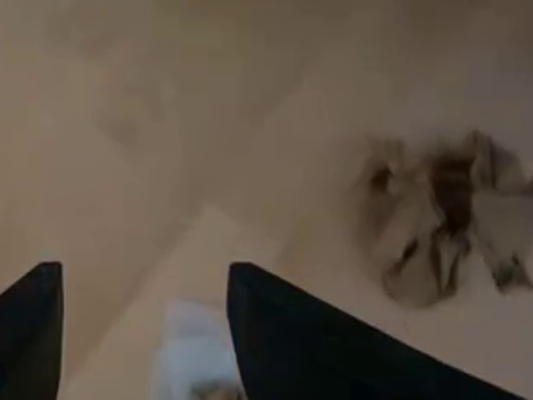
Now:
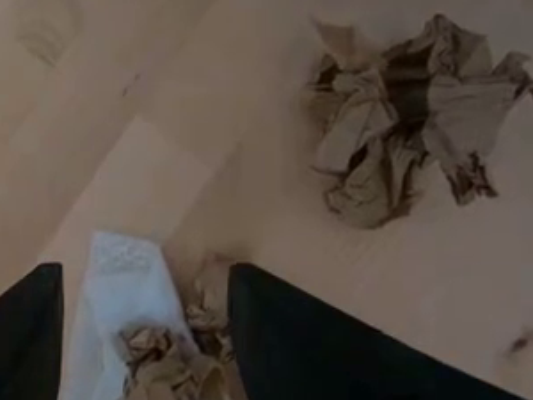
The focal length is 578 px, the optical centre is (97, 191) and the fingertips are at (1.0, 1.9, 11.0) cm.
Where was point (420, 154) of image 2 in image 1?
[464, 247]
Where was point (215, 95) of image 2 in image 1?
[279, 188]
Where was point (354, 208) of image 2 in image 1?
[407, 292]
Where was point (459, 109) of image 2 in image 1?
[499, 217]
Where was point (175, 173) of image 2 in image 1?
[243, 250]
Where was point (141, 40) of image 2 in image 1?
[213, 136]
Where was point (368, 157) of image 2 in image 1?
[419, 249]
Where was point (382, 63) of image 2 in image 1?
[430, 171]
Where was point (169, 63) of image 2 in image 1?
[238, 158]
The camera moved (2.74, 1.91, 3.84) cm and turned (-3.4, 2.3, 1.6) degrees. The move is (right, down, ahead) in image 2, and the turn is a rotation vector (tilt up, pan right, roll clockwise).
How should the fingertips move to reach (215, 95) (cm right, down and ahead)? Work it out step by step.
Match in image 1: (279, 188)
Lens distortion: small
With the camera's turn undone = (279, 188) rotated by (3.4, -2.3, -1.6) degrees = (254, 149)
Shift in y = 149 − 95 = 54 px
Pixels from centre = 149 − 191 = -42 px
Depth = (focal length × move down − pixels from centre × move ahead) ÷ shift = (578 × 1.91 − (-42) × 3.84) ÷ 54 = (1103.98 − (-161.28)) ÷ 54 = 1265.26 ÷ 54 = 23.4 cm
Right of the camera = (x − centre x) × depth ÷ focal length = (215 − 97) × 23.4 ÷ 578 = 4.8 cm
Down from the camera = (y − centre y) × depth ÷ focal length = (95 − 191) × 23.4 ÷ 578 = -3.9 cm
Offset = (right, down, depth) − fingertips = (4.8, -3.9, 23.4) − (1.0, 1.9, 11.0) = (3.8, -5.8, 12.4) cm
Would the fingertips close on that exact spot? no
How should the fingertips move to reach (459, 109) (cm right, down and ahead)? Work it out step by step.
Match in image 1: (499, 217)
Lens distortion: small
With the camera's turn undone = (499, 217) rotated by (3.4, -2.3, -1.6) degrees = (465, 172)
Shift in y = 172 − 109 = 63 px
Pixels from centre = 172 − 191 = -19 px
Depth = (focal length × move down − pixels from centre × move ahead) ÷ shift = (578 × 1.91 − (-19) × 3.84) ÷ 63 = (1103.98 − (-72.96)) ÷ 63 = 1176.94 ÷ 63 = 18.7 cm
Right of the camera ≈ 11.9 cm
Down from the camera ≈ -2.7 cm
Offset = (right, down, depth) − fingertips = (11.9, -2.7, 18.7) − (1.0, 1.9, 11.0) = (10.9, -4.6, 7.7) cm
Would the fingertips close on that exact spot? no
